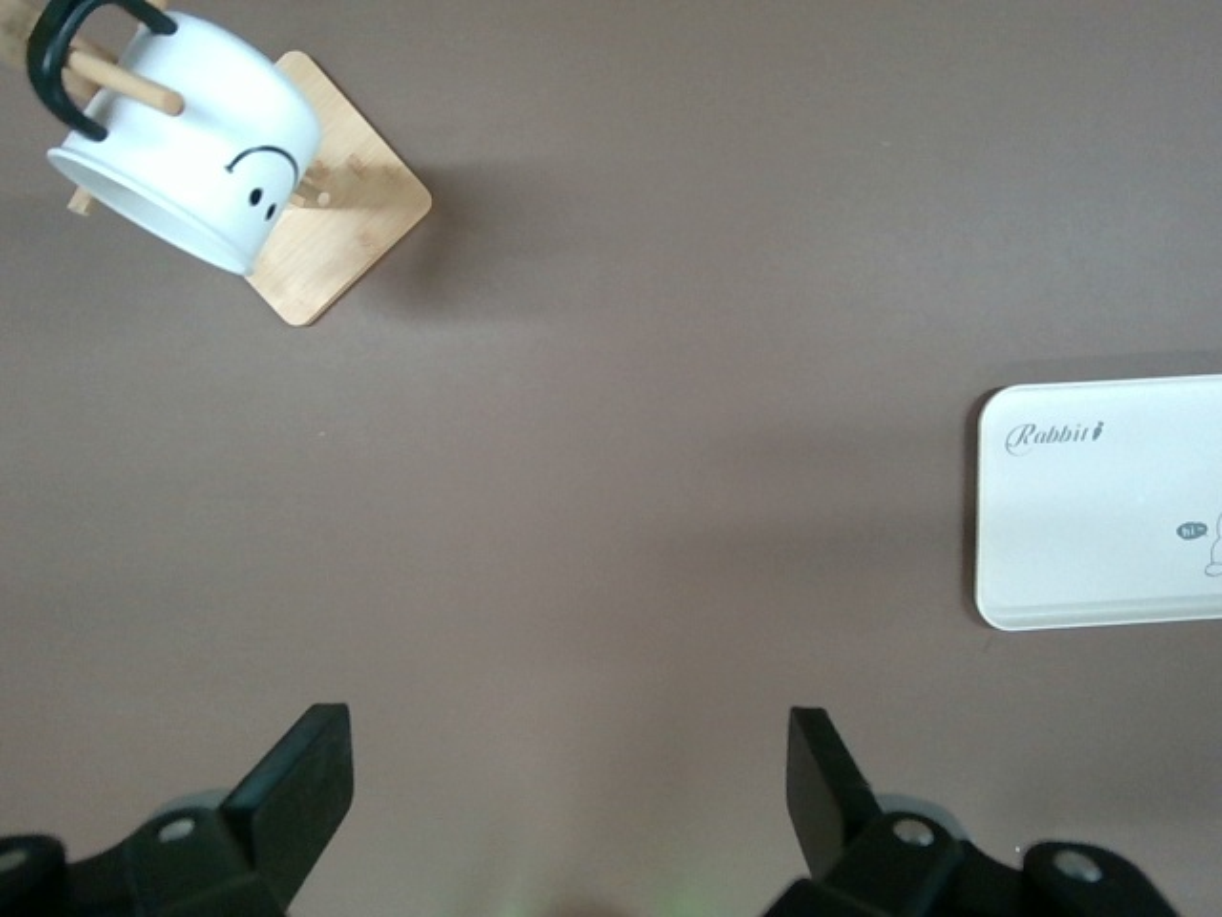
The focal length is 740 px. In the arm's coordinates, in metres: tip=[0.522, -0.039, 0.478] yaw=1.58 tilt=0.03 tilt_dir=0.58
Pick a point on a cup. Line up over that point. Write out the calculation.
Cup: pixel (205, 176)
Spot straight below the gripper: (597, 476)
Error right in the image: about -0.168 m
Error up in the image: about 0.177 m
Image right, in the arm's axes = (cos(yaw), sin(yaw)) = (cos(1.58), sin(1.58)) = (-0.009, 1.000)
Image up, in the arm's axes = (-sin(yaw), cos(yaw)) = (-1.000, -0.009)
Move = error right * image right + error up * image up = -0.168 * (-0.009, 1.000) + 0.177 * (-1.000, -0.009) = (-0.175, -0.170) m
Target = tip + move = (0.522, -0.039) + (-0.175, -0.170) = (0.347, -0.209) m
Distance to move = sqrt((-0.175)^2 + (-0.170)^2) = 0.244 m
Lined up already (within 0.02 m)? 0.244 >= 0.02, so no
